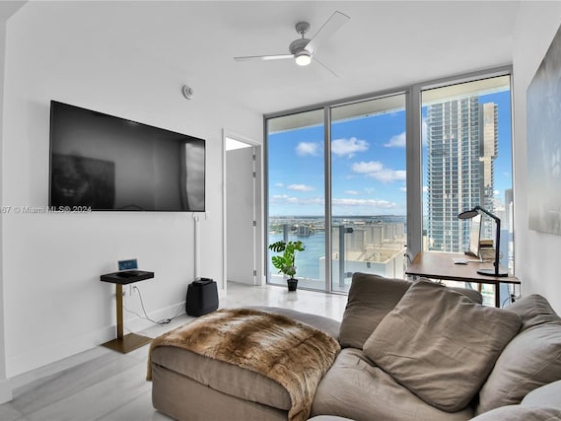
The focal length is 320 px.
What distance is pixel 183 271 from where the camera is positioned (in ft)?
12.3

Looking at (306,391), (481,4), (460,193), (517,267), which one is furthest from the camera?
(460,193)

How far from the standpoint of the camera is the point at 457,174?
12.2 feet

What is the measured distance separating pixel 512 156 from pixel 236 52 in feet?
10.0

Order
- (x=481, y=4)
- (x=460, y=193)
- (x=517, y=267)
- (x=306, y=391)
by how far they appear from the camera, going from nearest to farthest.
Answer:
(x=306, y=391) < (x=481, y=4) < (x=517, y=267) < (x=460, y=193)

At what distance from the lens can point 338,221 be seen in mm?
4596

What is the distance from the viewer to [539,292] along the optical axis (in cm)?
199

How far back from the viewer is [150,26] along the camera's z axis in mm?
2719

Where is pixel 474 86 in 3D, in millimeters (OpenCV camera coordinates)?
(2195, -1403, 3659)

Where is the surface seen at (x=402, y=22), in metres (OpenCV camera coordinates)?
(1.00, -1.54, 2.66)

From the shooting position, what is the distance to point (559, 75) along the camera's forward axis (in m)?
1.40

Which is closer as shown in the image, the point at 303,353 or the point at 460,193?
the point at 303,353

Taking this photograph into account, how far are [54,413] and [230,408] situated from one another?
1.16 m

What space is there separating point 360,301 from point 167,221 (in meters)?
2.36

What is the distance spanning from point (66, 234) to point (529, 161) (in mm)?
3389

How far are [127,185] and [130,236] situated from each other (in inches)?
19.5

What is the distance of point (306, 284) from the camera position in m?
4.90

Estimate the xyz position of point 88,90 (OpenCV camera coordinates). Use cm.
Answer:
(-165, -103, 279)

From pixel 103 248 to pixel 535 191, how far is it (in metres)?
3.26

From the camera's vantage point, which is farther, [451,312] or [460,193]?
[460,193]

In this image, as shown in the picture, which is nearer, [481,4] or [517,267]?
[481,4]

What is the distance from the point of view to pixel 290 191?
16.4ft

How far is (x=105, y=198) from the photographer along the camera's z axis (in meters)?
2.81
